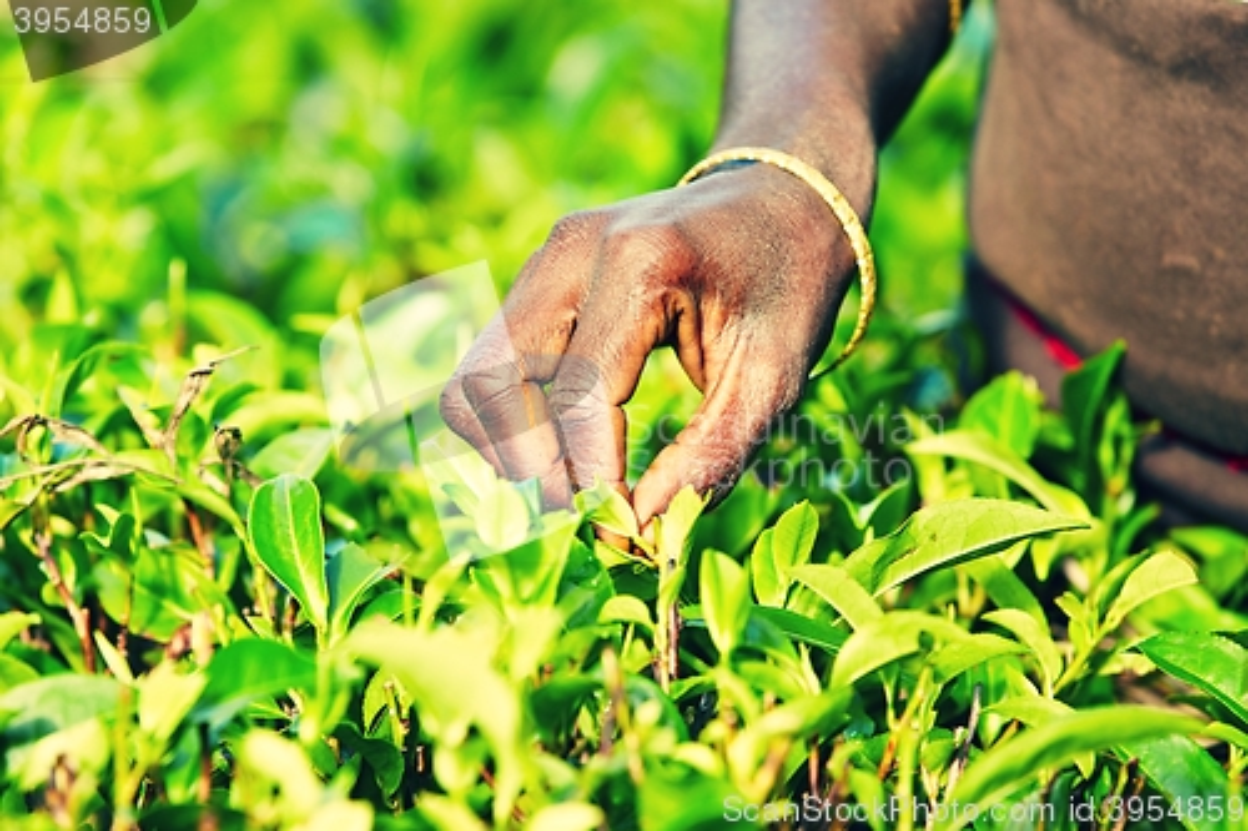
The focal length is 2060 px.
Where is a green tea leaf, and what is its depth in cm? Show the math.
Position in the image: (949, 540)
Edge pixels: (847, 567), (1079, 520)
Size in the image = √((1079 − 847)² + (567 − 520)²) = 237 px
Actual size ≈ 6.3 cm
Distance from the camera = focal length × actual size ÷ size in the image = 2060 × 6.3 ÷ 237 = 54.8 cm
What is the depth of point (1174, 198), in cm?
68.1
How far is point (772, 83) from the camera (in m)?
0.69
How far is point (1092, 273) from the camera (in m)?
0.73
